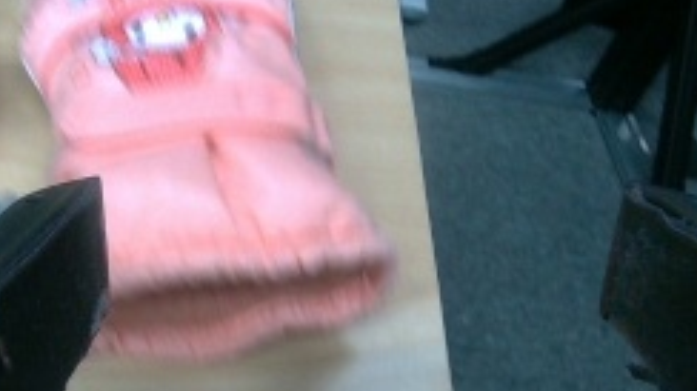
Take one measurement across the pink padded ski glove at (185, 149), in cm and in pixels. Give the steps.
Real span ≈ 7.1 cm
Edges: (66, 179), (321, 116)
Span in the image = √((321 − 66)² + (179 − 116)²) = 263 px
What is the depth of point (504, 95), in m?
1.28
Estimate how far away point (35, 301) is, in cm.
7.2
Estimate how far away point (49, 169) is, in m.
0.21
